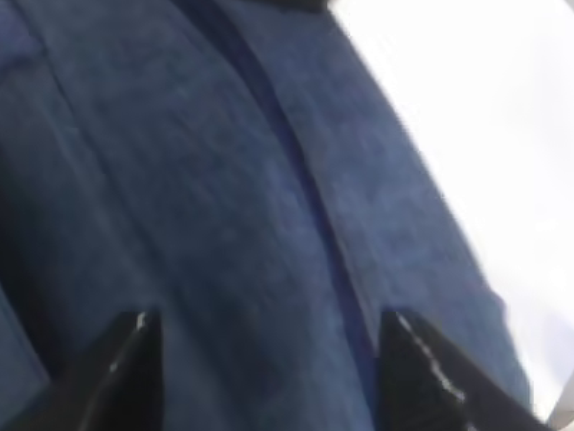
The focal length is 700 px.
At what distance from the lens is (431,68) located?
479 millimetres

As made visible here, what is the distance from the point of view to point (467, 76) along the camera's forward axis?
49.6 centimetres

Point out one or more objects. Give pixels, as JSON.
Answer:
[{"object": "lunch bag", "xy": [203, 170]}]

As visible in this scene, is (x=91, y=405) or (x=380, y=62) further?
(x=380, y=62)

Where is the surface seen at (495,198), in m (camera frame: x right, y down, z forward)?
(0.136, -0.011, 0.468)

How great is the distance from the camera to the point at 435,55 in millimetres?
485

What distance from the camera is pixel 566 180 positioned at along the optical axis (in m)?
0.52

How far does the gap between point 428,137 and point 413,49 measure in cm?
6.6

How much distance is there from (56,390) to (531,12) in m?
0.56

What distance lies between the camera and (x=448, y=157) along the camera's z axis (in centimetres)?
45.7

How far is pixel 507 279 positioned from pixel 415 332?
363mm

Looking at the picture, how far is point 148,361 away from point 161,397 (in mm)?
13

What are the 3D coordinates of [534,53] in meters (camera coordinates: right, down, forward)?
(0.191, -0.125, 0.549)

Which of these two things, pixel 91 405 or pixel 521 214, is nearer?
pixel 91 405

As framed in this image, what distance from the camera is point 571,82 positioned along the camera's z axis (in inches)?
22.09

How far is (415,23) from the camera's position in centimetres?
48.6

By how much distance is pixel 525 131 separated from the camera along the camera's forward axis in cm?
50.9
